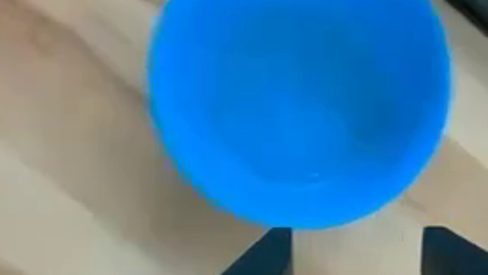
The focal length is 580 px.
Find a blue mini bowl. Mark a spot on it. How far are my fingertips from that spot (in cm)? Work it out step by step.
Where the fingertips would meet: pixel (372, 258), depth ≈ 10.9 cm
Blue mini bowl: pixel (302, 85), depth ≈ 26.9 cm
Forward = object depth − fingertip depth = 26.9 − 10.9 = 16.0 cm
Right of the fingertips ≈ -1.7 cm
Down from the fingertips ≈ -5.3 cm
Distance = √(forward² + right² + down²) = √(16.0² + (-1.7)² + (-5.3)²) = 16.9 cm
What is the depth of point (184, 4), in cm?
22.1
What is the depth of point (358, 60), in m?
0.263
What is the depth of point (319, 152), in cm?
26.9
